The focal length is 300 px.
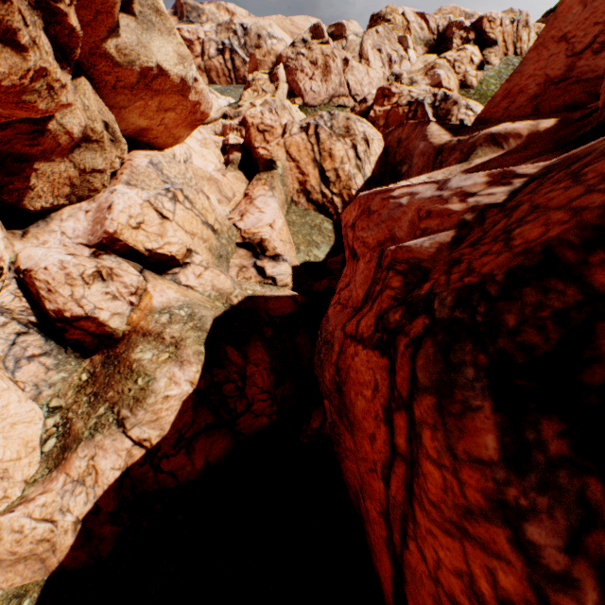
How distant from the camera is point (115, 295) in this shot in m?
12.4

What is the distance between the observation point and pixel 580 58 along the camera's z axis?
20.0 m

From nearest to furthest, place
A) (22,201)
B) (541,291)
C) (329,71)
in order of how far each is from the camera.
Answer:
1. (541,291)
2. (22,201)
3. (329,71)

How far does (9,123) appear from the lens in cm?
1045

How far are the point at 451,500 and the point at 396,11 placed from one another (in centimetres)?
6378

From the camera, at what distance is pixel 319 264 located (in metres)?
20.7

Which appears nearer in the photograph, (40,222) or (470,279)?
(470,279)

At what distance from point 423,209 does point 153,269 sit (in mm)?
11937

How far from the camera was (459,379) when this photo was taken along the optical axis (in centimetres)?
437

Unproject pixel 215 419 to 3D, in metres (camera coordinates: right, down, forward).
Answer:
(-3.40, 4.53, 11.75)

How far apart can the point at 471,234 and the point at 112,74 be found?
15770 mm

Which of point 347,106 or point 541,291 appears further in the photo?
point 347,106

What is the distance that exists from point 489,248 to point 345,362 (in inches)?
187

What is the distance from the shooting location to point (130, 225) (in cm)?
1265

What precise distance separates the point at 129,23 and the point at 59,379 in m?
14.7

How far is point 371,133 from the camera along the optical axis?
85.9 feet

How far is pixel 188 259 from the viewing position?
48.4 feet

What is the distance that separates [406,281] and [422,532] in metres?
4.77

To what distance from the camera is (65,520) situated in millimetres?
9102

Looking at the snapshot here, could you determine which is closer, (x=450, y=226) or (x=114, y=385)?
(x=450, y=226)

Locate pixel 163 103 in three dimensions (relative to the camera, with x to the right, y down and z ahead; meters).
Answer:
(-6.98, -9.96, 15.15)

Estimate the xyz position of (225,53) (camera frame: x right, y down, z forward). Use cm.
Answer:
(-1969, -6366, 7731)

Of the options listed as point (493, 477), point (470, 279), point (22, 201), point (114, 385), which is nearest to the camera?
point (493, 477)
